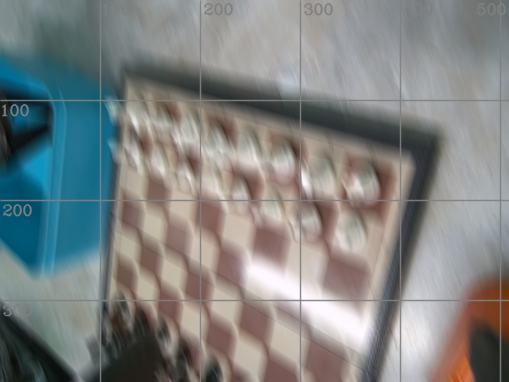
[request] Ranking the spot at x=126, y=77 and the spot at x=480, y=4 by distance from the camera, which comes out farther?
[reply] spot at x=126, y=77
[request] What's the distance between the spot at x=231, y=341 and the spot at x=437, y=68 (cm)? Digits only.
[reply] 25.2
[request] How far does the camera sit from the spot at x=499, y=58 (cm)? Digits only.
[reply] 15.4
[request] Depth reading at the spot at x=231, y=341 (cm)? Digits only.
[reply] 28.4
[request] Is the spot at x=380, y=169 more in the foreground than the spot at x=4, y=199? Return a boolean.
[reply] True
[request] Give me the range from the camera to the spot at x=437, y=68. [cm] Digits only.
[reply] 17.4
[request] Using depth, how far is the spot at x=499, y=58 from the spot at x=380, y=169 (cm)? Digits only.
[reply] 8.9
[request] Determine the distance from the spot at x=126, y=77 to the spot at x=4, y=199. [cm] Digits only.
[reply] 26.7
